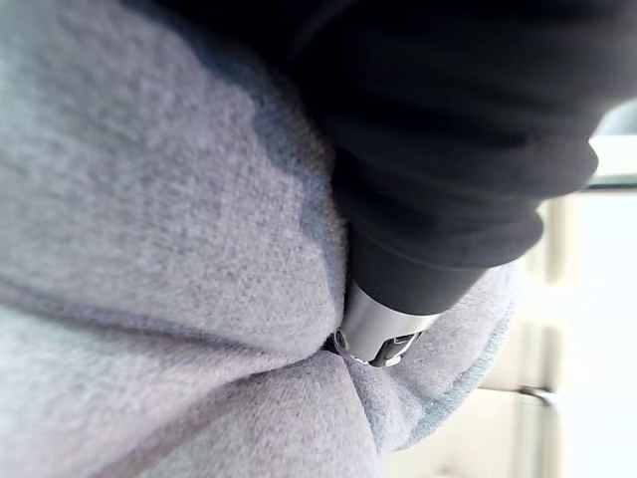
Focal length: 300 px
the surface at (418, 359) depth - 10.1 centimetres
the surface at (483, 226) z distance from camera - 6.9 centimetres
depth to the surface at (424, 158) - 5.9 centimetres
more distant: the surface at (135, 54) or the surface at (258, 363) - the surface at (258, 363)
